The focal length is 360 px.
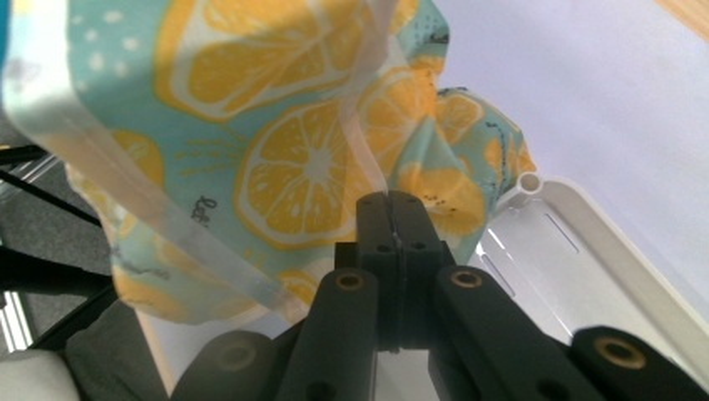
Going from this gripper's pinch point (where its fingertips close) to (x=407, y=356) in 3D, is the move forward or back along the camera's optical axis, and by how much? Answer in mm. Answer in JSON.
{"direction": "forward", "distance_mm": 153}

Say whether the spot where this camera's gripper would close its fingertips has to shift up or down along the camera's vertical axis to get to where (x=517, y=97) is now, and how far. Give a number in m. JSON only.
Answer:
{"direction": "up", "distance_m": 0.091}

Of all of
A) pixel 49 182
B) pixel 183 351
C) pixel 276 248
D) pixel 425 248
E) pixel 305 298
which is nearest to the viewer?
pixel 425 248

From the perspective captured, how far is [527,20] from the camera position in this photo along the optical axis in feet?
1.023

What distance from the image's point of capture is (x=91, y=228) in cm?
116.8

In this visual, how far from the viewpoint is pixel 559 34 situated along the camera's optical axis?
0.996 feet

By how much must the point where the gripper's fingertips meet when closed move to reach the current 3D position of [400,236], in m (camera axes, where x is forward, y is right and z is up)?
(-0.024, 0.002, -0.002)

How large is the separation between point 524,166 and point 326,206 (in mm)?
183

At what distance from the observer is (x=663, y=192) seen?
26.0 cm

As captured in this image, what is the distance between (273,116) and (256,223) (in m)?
0.040

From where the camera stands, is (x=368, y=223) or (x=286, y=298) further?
(x=286, y=298)

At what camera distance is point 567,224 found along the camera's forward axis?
0.264 meters

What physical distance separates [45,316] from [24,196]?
437 millimetres

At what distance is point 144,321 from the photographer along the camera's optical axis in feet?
1.049

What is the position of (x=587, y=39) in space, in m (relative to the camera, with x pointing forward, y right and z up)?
(0.298, 0.193, 0.133)

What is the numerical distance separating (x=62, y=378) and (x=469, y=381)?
1.617ft

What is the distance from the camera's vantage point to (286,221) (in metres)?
0.127

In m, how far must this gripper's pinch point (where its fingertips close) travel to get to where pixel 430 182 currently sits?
0.046

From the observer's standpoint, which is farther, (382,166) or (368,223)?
(382,166)

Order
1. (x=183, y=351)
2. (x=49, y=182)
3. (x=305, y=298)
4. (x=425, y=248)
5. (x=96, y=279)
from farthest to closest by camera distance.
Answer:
(x=49, y=182) > (x=96, y=279) > (x=183, y=351) > (x=305, y=298) > (x=425, y=248)

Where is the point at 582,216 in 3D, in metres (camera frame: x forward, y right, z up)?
(0.247, 0.156, -0.011)

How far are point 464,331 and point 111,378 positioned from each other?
48.8 centimetres

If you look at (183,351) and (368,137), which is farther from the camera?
(183,351)

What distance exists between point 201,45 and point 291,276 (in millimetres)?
94

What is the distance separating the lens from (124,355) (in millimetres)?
413

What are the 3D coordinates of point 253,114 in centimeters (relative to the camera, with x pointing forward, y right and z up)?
(9.1, -2.5, 2.1)

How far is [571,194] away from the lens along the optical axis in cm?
24.3
